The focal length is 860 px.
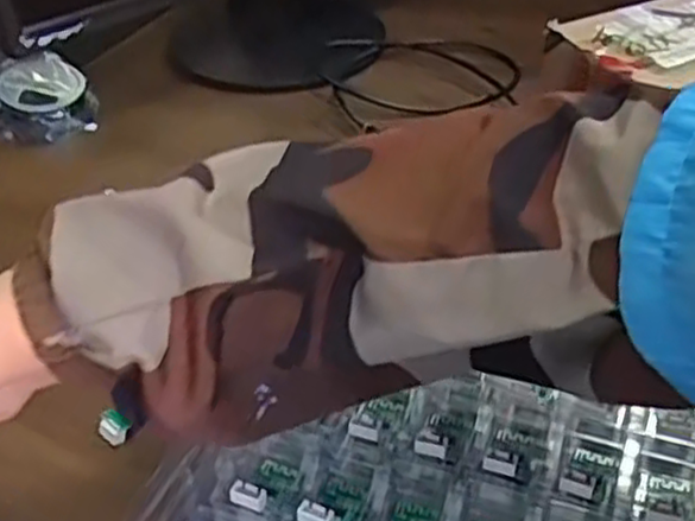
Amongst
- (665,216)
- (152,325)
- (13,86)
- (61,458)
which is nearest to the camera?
(665,216)

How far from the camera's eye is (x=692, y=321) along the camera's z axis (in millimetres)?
243

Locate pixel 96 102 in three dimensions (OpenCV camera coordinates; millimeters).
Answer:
(-196, -124, 679)

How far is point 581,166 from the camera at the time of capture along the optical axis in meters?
0.272

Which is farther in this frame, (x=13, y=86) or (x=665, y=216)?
(x=13, y=86)

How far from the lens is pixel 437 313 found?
270 millimetres

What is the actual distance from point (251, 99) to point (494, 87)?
194 mm

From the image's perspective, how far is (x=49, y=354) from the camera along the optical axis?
0.290 m

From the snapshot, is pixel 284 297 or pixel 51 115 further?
pixel 51 115

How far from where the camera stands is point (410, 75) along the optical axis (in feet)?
2.328

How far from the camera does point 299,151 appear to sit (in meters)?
0.311

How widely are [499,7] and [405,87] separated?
24.0 cm

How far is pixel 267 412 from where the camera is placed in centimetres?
34.0

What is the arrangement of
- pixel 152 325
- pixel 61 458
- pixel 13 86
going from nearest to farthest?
pixel 152 325 → pixel 61 458 → pixel 13 86

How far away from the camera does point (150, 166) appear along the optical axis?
25.38 inches

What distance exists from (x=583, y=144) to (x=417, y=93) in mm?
422

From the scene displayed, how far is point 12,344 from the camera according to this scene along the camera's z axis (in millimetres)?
287

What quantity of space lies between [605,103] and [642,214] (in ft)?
0.174

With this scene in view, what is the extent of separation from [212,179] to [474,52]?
497 millimetres

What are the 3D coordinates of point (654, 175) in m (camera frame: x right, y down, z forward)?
(0.091, -0.025, 0.255)

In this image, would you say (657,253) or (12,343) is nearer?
(657,253)

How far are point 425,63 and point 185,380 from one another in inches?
19.37

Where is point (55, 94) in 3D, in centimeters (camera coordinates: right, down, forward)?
(-22.5, -12.8, 66.8)
